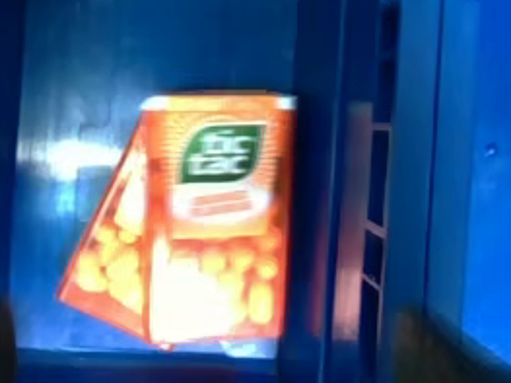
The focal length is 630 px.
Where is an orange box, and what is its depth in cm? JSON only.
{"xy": [195, 220], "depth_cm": 15.0}
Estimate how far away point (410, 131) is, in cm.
10.6
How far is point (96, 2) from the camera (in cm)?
18.3
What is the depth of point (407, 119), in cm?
10.6
